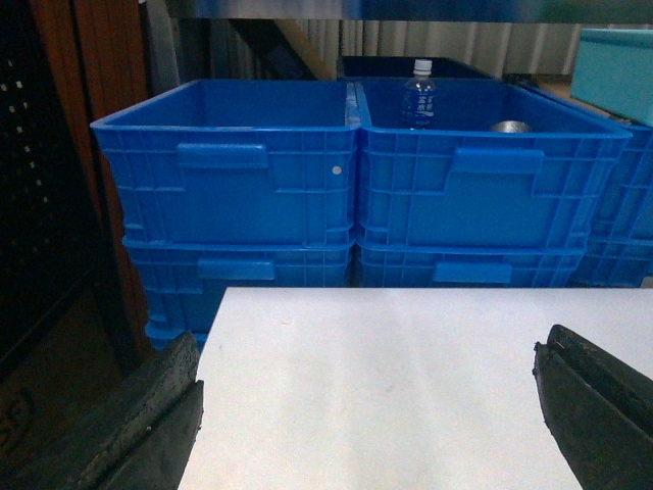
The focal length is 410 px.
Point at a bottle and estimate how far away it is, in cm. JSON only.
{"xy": [419, 94], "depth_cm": 75.3}
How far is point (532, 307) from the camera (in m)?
0.525
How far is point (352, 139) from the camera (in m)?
0.474
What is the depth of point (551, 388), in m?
0.097
